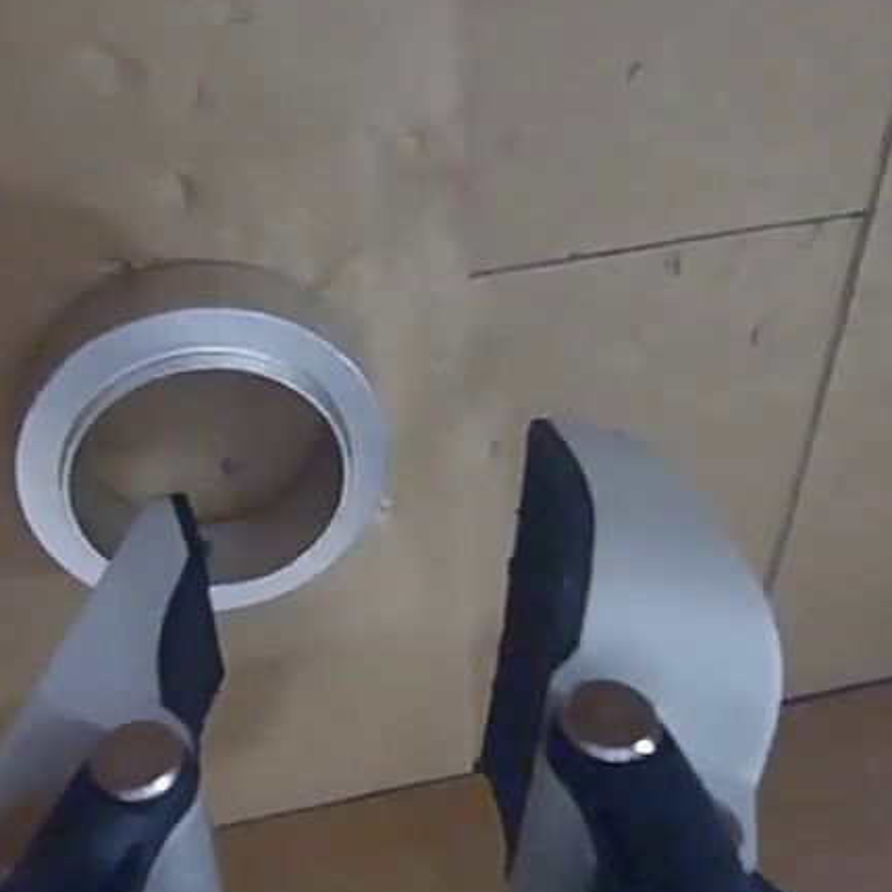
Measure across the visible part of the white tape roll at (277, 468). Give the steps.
Physical size ≈ 4.8 cm
Edges: (28, 401), (388, 464)
Size in pixels = √((388 - 28)² + (464 - 401)²) = 365 px
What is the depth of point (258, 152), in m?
0.122
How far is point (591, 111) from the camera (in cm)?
12.7
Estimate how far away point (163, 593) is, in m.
0.106
